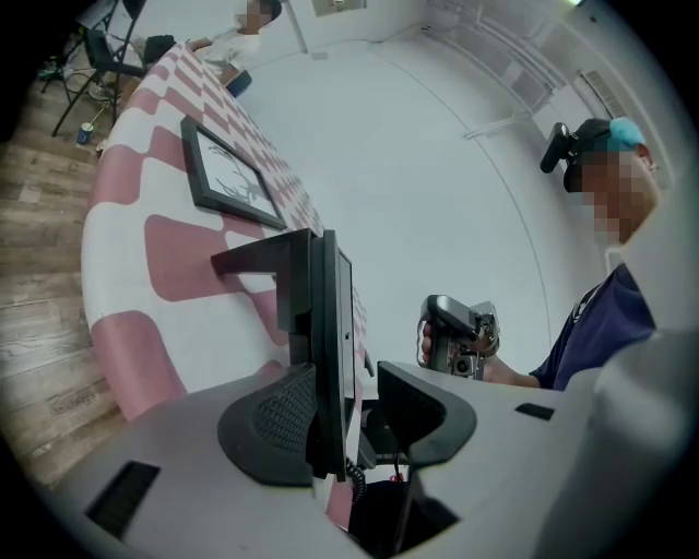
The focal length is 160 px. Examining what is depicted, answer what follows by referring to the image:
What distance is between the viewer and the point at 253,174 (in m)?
0.263

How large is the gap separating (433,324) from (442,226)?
3.100ft

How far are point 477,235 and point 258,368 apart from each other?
4.129 ft

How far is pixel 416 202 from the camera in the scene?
93.5 centimetres

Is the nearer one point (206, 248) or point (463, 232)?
point (206, 248)

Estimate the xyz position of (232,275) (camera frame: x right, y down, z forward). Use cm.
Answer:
(-10.9, -0.5, 13.7)

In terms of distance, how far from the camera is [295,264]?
9.5cm

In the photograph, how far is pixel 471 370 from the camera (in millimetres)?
181

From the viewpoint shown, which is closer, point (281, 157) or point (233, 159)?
point (233, 159)

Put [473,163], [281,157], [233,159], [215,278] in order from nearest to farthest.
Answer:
[215,278]
[233,159]
[281,157]
[473,163]

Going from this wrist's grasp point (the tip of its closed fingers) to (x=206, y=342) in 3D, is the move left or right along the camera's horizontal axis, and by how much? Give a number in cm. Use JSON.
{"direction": "left", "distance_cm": 10.2}

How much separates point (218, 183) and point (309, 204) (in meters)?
0.773

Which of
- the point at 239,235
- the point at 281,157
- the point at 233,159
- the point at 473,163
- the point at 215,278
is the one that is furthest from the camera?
the point at 473,163

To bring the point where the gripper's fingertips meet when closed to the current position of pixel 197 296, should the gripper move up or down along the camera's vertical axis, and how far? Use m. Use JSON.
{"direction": "up", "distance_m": 0.042}

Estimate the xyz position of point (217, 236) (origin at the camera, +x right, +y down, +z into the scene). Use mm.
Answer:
(-129, -44, 136)

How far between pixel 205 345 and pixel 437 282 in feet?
3.521

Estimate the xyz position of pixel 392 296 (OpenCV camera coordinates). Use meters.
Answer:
(0.272, 0.094, 0.980)

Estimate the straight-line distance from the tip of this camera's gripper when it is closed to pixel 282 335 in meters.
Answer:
0.101

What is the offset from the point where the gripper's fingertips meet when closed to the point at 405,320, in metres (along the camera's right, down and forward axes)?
(0.350, 0.192, 0.865)

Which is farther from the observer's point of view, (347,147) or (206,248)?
(347,147)

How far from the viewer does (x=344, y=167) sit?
3.206 feet

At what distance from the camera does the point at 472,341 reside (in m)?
0.205

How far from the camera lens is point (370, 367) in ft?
2.964

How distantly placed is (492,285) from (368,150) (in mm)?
1239

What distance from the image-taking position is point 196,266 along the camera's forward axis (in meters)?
0.101

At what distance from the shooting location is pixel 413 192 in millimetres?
934

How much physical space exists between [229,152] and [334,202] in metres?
0.863
